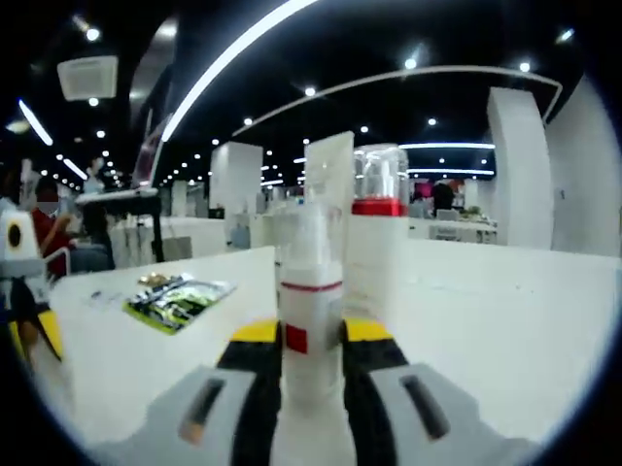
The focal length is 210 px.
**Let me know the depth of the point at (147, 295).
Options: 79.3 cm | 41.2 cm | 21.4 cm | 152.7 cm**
21.4 cm

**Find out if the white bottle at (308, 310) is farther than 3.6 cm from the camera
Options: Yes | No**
Yes

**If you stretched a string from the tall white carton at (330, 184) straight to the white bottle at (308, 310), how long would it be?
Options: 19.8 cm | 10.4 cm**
10.4 cm

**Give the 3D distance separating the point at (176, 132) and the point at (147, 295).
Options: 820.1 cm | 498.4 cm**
498.4 cm

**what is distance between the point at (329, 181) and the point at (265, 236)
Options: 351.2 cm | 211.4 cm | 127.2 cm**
351.2 cm

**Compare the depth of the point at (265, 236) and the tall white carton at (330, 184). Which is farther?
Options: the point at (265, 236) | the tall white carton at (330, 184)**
the point at (265, 236)

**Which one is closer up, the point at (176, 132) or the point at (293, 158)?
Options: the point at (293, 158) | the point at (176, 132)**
the point at (176, 132)

